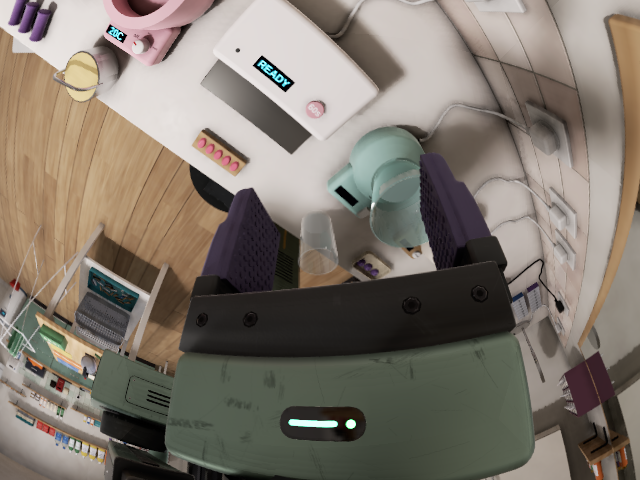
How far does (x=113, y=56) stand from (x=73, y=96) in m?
0.096

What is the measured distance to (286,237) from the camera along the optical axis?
0.822 m

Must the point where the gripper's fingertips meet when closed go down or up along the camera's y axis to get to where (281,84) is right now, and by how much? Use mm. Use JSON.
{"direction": "up", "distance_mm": 171}

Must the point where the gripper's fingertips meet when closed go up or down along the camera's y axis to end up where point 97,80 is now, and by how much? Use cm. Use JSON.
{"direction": "up", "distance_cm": 22.9}

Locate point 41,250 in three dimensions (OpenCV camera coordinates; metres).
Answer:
(-2.847, 0.107, 1.617)

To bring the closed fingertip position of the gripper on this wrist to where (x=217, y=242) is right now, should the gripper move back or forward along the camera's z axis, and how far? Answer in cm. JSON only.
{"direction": "back", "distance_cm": 2.5}

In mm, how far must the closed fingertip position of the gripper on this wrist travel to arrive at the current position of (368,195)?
321

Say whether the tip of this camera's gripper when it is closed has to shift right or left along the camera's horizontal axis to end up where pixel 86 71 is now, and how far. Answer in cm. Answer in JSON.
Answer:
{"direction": "left", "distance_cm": 37.9}

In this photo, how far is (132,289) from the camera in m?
1.515

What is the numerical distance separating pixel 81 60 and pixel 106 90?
0.264 ft

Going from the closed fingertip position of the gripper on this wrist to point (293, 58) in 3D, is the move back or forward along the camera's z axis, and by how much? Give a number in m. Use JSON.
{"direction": "forward", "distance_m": 0.133}

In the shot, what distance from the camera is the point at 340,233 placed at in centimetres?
57.0

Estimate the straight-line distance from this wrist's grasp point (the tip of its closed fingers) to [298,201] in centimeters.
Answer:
38.7

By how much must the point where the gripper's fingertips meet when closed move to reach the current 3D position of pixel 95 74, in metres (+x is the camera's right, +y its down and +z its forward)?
(-0.360, -0.237, 0.117)

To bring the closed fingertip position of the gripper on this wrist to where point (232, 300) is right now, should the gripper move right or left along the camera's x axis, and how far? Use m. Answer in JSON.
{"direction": "left", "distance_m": 0.037}

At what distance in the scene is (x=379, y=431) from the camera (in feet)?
0.142

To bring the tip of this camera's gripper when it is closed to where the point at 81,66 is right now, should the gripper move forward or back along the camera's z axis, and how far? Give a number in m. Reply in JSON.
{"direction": "forward", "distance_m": 0.099}

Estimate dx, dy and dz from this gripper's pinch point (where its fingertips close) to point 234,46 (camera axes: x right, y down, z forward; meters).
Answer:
(-0.112, -0.210, 0.115)

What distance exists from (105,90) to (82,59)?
78 millimetres

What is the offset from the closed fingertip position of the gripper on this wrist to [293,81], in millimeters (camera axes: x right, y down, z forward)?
(-43, -173, 153)
